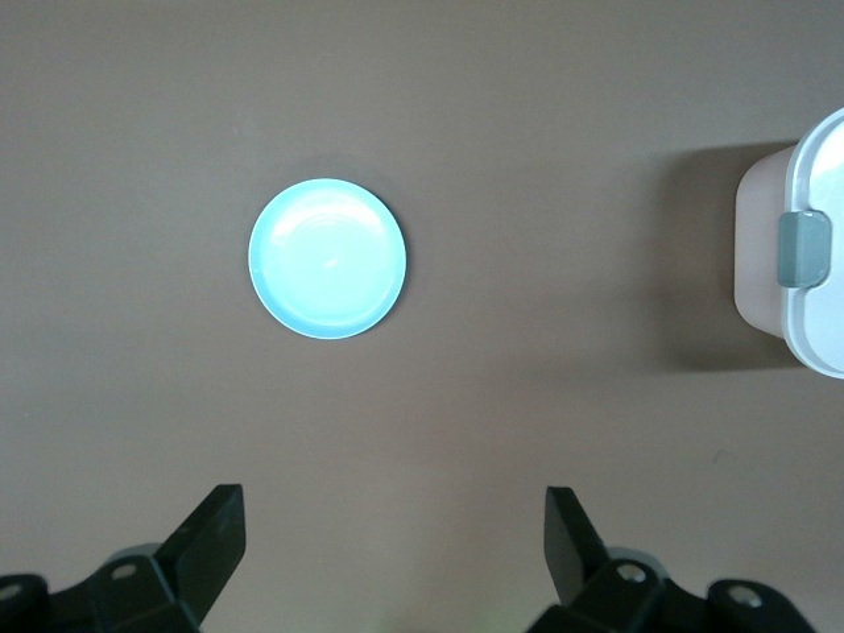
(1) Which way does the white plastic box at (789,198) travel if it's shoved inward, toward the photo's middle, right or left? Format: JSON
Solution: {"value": "left"}
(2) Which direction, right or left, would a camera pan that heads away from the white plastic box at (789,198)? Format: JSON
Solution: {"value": "left"}
